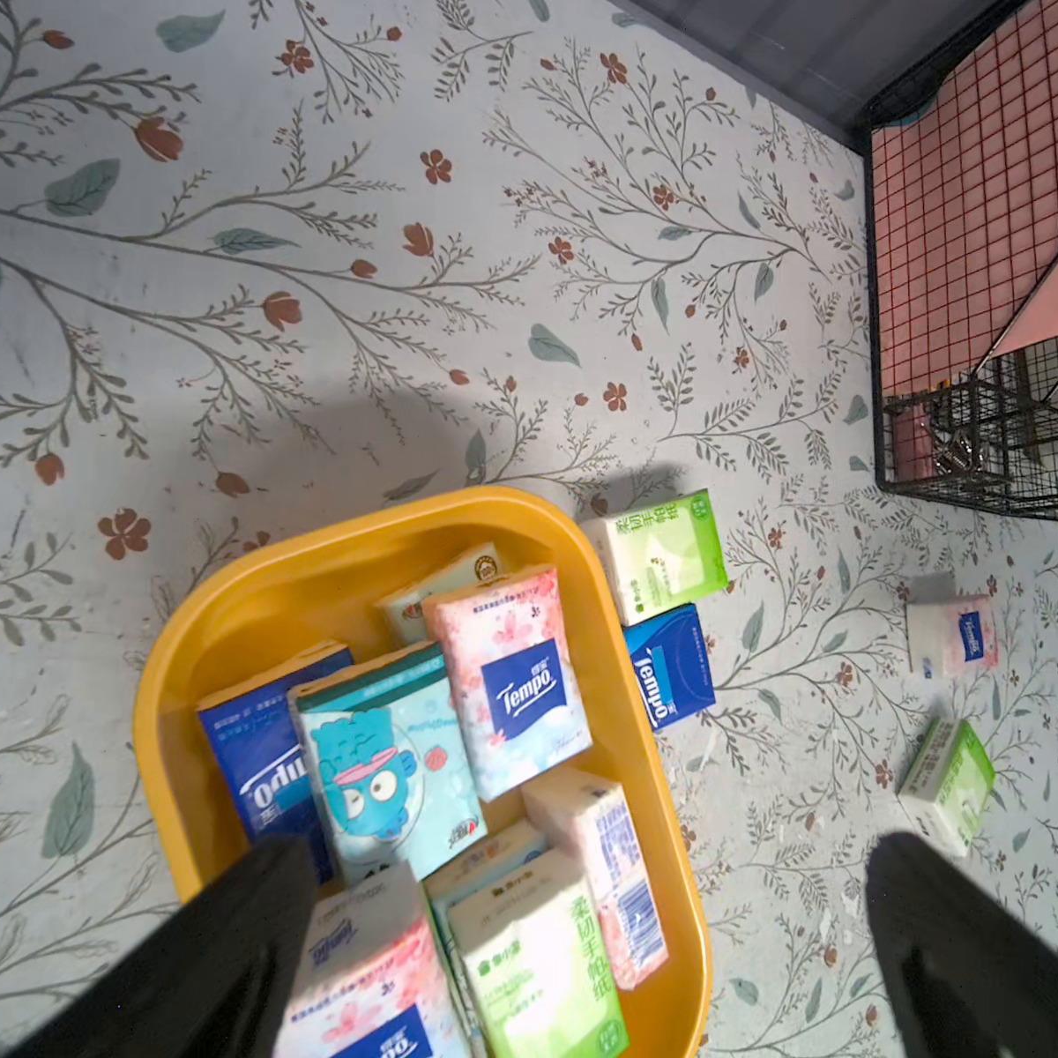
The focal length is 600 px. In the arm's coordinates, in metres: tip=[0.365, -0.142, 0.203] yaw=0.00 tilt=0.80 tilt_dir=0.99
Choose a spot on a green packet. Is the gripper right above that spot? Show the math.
Green packet: at (525, 931)
Going straight down, the gripper lands at: (400, 747)
Gap right in the picture ≈ 0.048 m
Gap up in the picture ≈ -0.064 m
Picture right, in the arm's axes = (cos(yaw), sin(yaw)) = (cos(0.00), sin(0.00)) = (1.000, 0.000)
Picture up, in the arm's axes = (-sin(yaw), cos(yaw)) = (0.000, 1.000)
Move = gap right * picture right + gap up * picture up = 0.048 * (1.000, 0.000) + (-0.064) * (0.000, 1.000) = (0.048, -0.064) m
Target = tip + move = (0.365, -0.142) + (0.048, -0.064) = (0.413, -0.206) m
Length of the move = sqrt(0.048^2 + (-0.064)^2) = 0.080 m
Lined up (within 0.02 m)? 0.080 >= 0.02, so no
